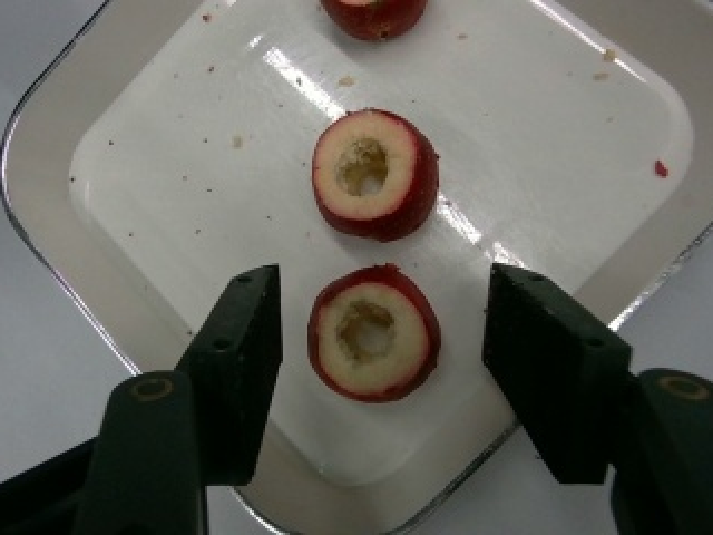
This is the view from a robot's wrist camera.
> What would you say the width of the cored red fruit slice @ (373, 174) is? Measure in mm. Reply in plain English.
The width of the cored red fruit slice @ (373, 174) is 28 mm.
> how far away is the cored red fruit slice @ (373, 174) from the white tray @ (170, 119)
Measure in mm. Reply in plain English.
The estimated distance from the cored red fruit slice @ (373, 174) to the white tray @ (170, 119) is 68 mm.
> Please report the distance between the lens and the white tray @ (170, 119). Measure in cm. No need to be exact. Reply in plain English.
Seen from the camera, the white tray @ (170, 119) lies at a depth of 14 cm.
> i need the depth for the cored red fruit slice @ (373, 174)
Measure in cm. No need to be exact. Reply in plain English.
The distance between the lens and the cored red fruit slice @ (373, 174) is 11 cm.
